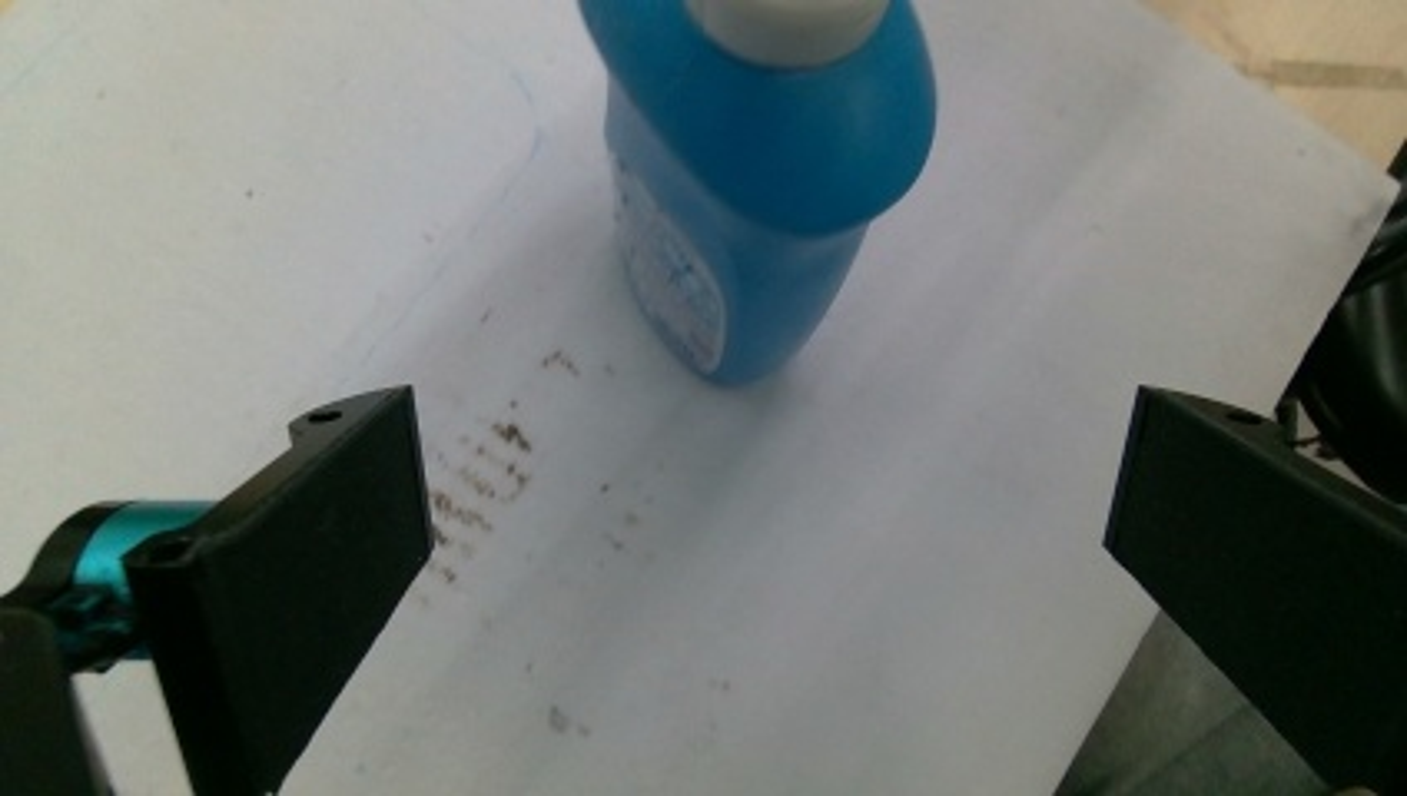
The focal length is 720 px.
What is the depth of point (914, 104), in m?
0.121
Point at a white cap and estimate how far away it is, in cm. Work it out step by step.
Position in the image: (794, 34)
Edges: (708, 33), (867, 33)
Size in pixels = 867 - 708 = 159 px
True size ≈ 2.3 cm
Distance from the camera = focal length × true size / size in pixels = 720 × 2.3 / 159 = 10.4 cm
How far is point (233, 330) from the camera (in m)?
0.270
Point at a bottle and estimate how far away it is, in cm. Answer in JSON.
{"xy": [774, 91], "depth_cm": 11.3}
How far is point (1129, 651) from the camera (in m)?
0.271
